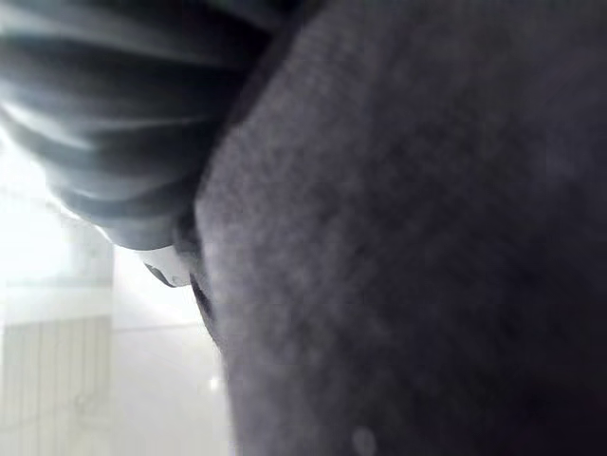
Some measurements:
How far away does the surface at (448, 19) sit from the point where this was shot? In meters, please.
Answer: Close to 0.059m.
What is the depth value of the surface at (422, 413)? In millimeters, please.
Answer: I'd say 56mm.
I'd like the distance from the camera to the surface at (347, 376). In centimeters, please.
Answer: I'd estimate 6.4cm.
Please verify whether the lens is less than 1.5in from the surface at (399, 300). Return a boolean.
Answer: False
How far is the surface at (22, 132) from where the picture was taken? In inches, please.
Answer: 2.4in or so.
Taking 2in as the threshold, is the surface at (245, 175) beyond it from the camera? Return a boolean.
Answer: True
